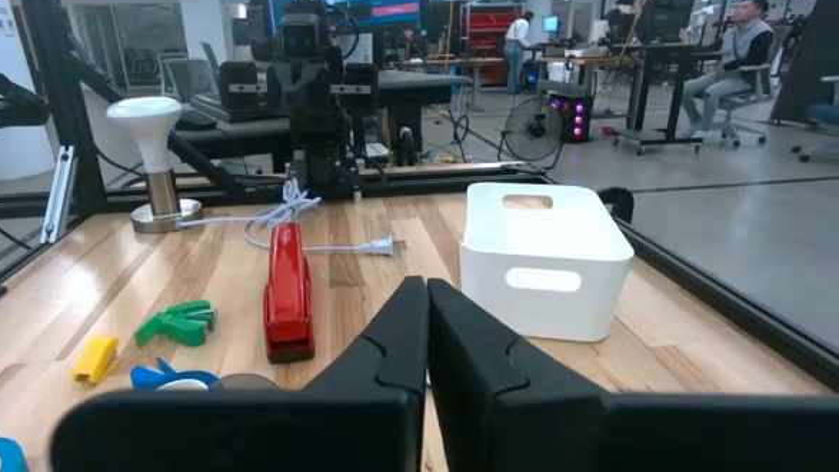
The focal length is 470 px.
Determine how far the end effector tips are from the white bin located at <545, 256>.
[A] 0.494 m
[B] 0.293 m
B
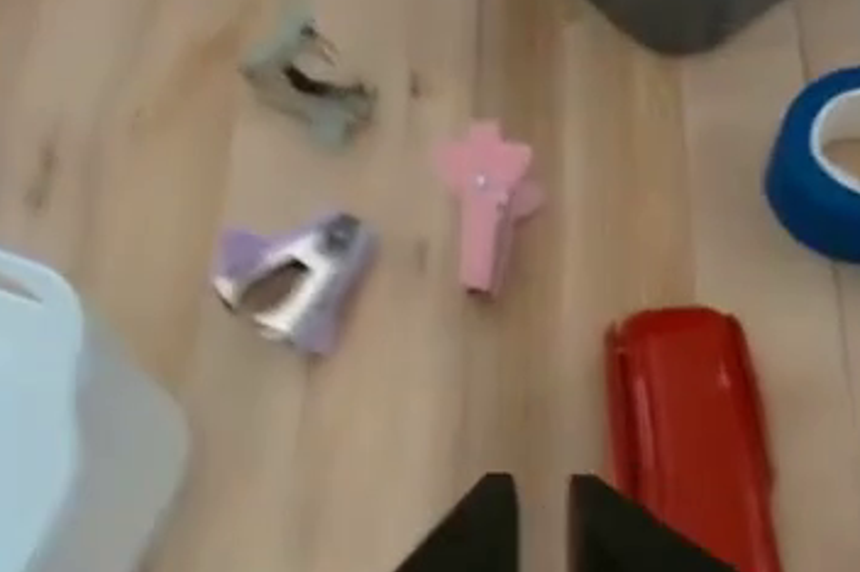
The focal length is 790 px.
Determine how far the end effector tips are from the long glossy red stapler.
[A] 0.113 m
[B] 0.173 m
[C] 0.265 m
A
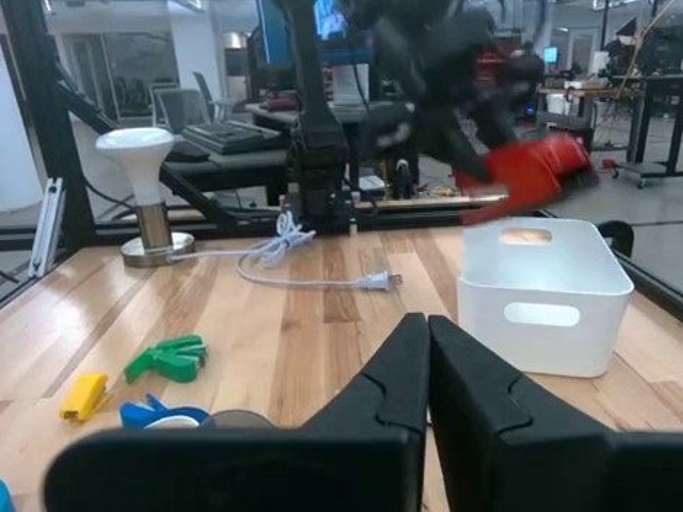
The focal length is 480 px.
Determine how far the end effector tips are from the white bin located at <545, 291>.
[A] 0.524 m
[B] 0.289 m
B
